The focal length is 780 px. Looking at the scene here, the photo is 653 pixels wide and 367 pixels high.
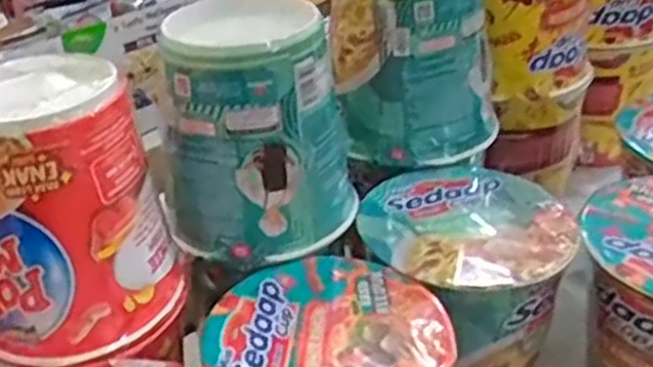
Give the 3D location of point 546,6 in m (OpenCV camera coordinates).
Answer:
(0.136, -0.110, 0.500)

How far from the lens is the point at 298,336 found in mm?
354

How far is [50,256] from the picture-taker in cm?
31.8

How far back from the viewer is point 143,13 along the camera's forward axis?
0.664m

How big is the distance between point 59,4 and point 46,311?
0.419 m

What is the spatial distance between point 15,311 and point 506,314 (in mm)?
226

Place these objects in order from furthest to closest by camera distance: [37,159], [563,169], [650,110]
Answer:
[563,169]
[650,110]
[37,159]

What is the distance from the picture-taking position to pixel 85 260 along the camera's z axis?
0.324m

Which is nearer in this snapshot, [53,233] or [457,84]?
[53,233]

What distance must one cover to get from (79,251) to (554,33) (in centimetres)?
33.5

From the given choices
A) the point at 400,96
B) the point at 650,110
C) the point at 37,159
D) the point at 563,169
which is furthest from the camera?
the point at 563,169

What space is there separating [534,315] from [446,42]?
0.150 meters

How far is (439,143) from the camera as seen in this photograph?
0.460 metres

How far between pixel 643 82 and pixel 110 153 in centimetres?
43.4

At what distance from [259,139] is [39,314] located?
126 millimetres

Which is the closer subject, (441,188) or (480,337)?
(480,337)

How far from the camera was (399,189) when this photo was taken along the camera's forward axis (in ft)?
1.462

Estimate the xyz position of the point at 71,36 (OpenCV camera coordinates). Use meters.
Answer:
(-0.212, -0.122, 0.627)

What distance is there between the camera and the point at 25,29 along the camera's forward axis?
624 mm

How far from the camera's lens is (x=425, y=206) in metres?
0.435

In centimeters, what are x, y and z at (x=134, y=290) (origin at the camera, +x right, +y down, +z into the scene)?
(-8.5, 4.7, 34.3)

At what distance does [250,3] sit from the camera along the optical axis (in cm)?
41.7

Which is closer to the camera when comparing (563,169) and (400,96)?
(400,96)
